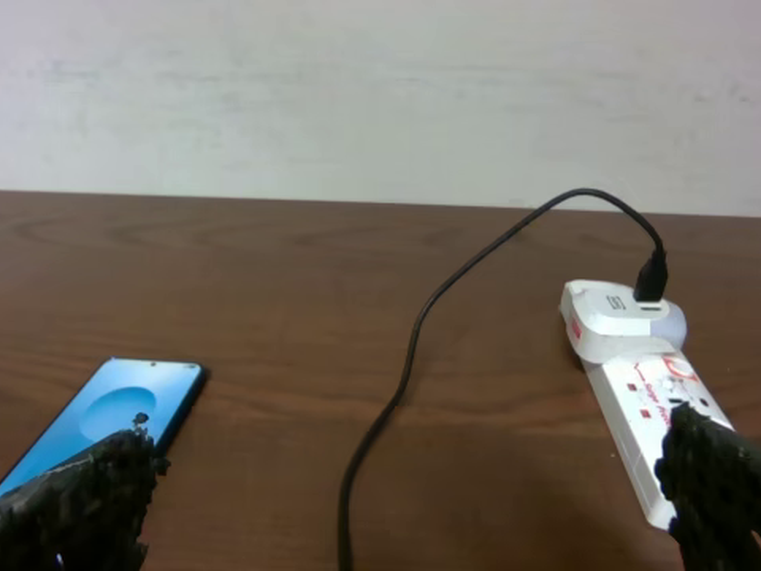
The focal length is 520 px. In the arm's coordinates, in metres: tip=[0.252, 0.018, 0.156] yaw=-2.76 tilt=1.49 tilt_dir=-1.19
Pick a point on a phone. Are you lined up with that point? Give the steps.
Phone: at (149, 387)
Going straight down, the gripper lands: below the image
Error right in the image ≈ -0.156 m
Error up in the image ≈ 0.190 m
Image right, in the arm's axes = (cos(yaw), sin(yaw)) = (cos(-2.76), sin(-2.76)) = (-0.928, -0.372)
Image up, in the arm's axes = (-sin(yaw), cos(yaw)) = (0.372, -0.928)
Move = error right · image right + error up · image up = -0.156 · (-0.928, -0.372) + 0.190 · (0.372, -0.928) = (0.215, -0.118) m
New position = tip + move = (0.252, 0.018) + (0.215, -0.118) = (0.467, -0.100) m
Distance to move = √(0.215² + (-0.118)²) = 0.245 m
Lined up (within 0.02 m)? 0.245 ≥ 0.02, so no
